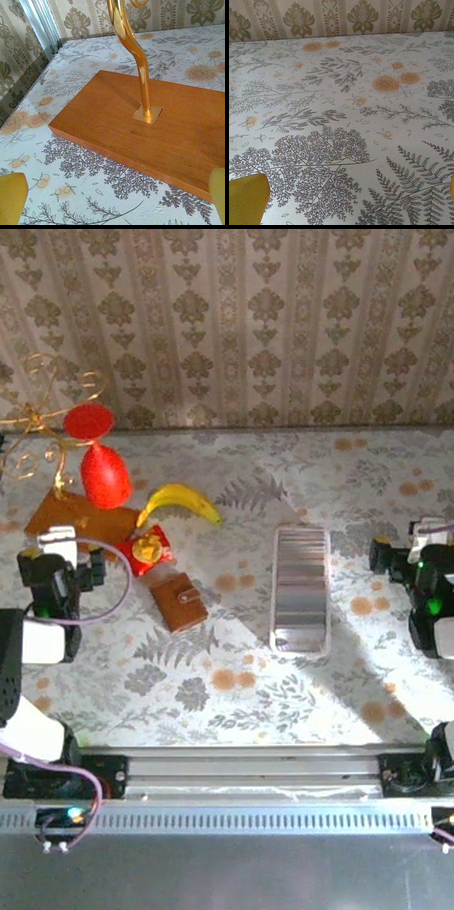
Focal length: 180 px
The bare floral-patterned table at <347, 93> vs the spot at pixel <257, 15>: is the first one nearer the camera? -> Yes.
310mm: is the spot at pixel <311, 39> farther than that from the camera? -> Yes.
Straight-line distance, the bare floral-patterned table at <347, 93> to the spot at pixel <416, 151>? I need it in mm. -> 125mm.
